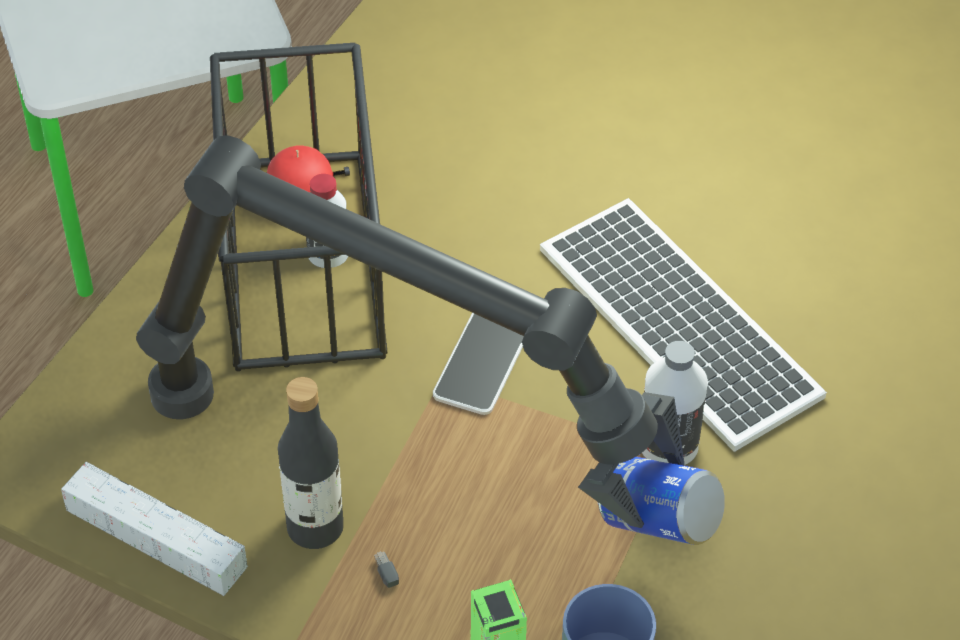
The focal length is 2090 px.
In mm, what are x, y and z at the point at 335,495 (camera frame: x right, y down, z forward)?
(-147, 179, 2136)

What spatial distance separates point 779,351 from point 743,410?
0.098 meters

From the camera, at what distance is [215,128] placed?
2320 millimetres

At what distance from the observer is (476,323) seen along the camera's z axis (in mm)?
2373

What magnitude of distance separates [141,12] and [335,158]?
103.1 cm

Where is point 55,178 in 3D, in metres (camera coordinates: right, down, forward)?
(-0.695, -0.232, 3.430)

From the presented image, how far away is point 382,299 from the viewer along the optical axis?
7.459 feet

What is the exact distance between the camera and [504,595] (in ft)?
6.335

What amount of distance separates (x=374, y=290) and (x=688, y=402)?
39.4cm

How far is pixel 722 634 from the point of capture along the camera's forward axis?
2.120 metres

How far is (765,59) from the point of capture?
2672mm

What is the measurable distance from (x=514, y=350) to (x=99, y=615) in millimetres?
1164

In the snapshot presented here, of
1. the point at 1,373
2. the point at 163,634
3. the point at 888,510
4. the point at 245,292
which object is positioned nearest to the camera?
the point at 888,510

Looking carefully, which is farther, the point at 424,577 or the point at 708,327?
the point at 708,327

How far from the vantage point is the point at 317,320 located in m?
2.387

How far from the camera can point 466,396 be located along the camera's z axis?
7.563 ft

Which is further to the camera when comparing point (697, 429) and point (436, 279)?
point (697, 429)
